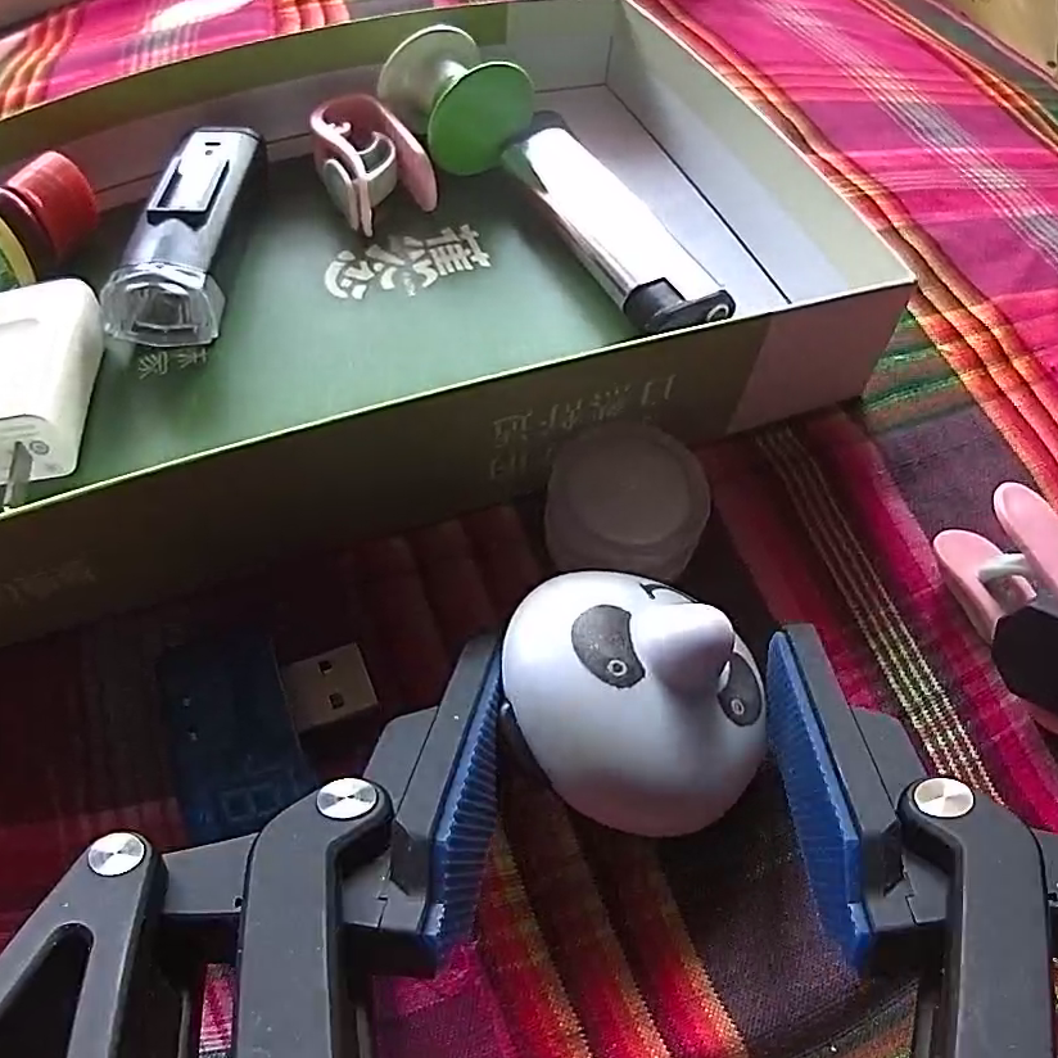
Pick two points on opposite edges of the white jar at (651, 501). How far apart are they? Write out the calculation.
Physical size ≈ 2.8 cm
Endpoints: (545, 491), (710, 507)
Size in the image = √((710 − 545)² + (507 − 491)²) = 166 px
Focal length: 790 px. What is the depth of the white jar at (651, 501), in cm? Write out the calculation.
Distance = focal length × physical size / size in the image = 790 × 2.8 / 166 = 13.3 cm
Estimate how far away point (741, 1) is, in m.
0.33
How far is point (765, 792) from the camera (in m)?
0.12
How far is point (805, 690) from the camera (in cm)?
10.1
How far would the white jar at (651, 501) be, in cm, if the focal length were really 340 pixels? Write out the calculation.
Distance = focal length × physical size / size in the image = 340 × 2.8 / 166 = 5.7 cm
